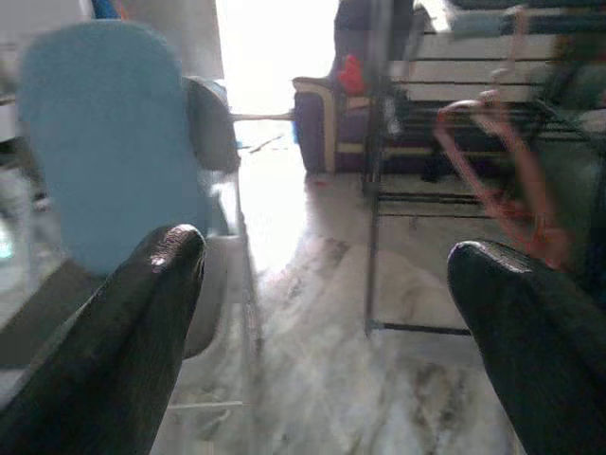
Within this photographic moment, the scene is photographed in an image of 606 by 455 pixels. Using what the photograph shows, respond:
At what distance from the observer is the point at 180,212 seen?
2.209 ft

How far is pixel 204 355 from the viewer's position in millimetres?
564

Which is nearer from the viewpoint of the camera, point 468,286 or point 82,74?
point 468,286

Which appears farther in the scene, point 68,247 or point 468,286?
point 68,247

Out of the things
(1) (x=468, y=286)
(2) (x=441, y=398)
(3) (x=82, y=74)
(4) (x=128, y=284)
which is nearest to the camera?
(4) (x=128, y=284)

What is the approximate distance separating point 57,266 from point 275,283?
0.652 meters

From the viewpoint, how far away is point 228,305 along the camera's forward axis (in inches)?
26.40

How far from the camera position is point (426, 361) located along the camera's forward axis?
39.44 inches

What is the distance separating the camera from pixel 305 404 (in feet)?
2.977

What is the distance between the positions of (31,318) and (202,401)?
0.441 m

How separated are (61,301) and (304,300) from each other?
69.1cm

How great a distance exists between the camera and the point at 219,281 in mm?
699

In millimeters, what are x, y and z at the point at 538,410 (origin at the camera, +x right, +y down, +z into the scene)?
(41, 33, 69)

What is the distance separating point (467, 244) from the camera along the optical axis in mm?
98

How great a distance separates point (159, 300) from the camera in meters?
0.071

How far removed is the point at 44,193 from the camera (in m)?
0.665

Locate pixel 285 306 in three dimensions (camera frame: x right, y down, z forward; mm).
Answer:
(-67, 243, 1182)

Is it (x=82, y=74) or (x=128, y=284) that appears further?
(x=82, y=74)

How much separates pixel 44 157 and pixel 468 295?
742 millimetres

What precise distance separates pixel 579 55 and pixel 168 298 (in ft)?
4.407

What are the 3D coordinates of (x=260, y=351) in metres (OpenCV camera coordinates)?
(-0.125, 0.334, 1.041)

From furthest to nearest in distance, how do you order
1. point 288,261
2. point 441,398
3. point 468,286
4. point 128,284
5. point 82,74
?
point 288,261, point 441,398, point 82,74, point 468,286, point 128,284
